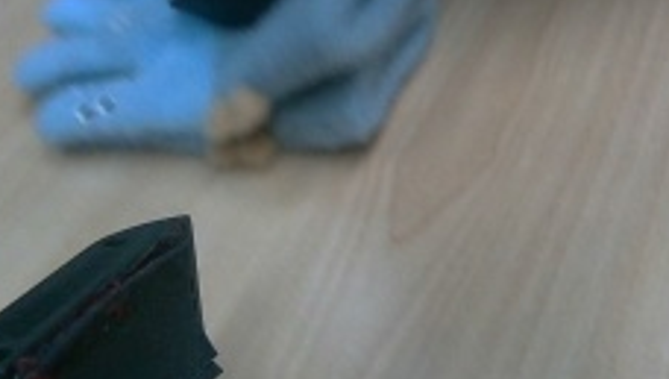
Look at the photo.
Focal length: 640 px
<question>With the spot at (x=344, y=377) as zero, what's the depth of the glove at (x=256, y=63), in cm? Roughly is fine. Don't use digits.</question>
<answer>four centimetres</answer>
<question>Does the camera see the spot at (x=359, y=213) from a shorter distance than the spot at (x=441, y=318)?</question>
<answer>no</answer>
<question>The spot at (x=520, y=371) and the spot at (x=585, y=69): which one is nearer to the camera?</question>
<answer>the spot at (x=520, y=371)</answer>
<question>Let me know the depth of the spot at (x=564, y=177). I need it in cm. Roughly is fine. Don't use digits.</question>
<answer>fifteen centimetres</answer>
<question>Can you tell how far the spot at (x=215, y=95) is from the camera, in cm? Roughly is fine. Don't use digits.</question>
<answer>seventeen centimetres</answer>
